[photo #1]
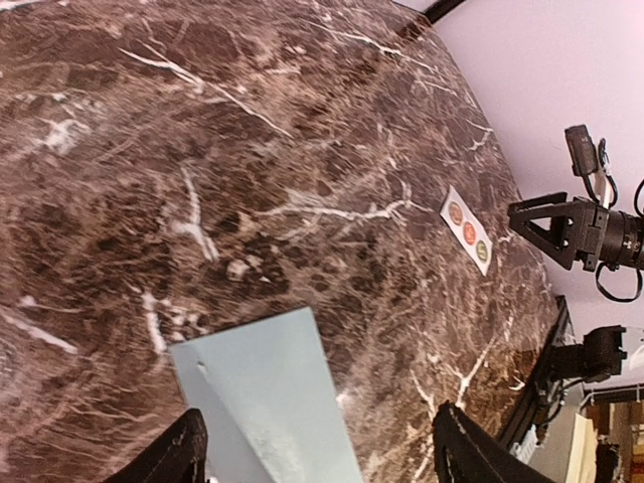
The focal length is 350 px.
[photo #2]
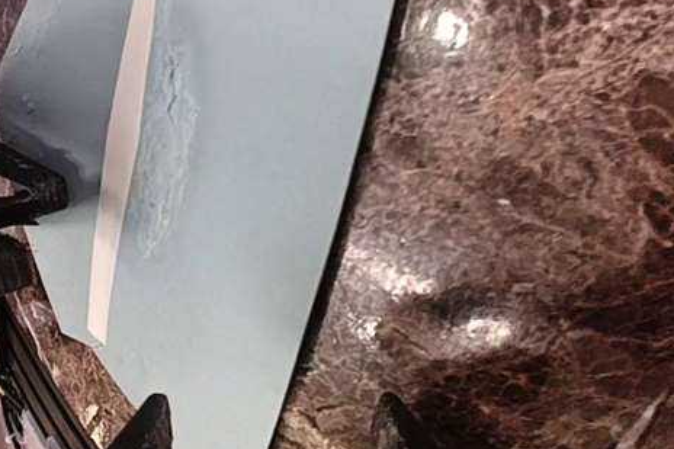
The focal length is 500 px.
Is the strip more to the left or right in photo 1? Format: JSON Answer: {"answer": "right"}
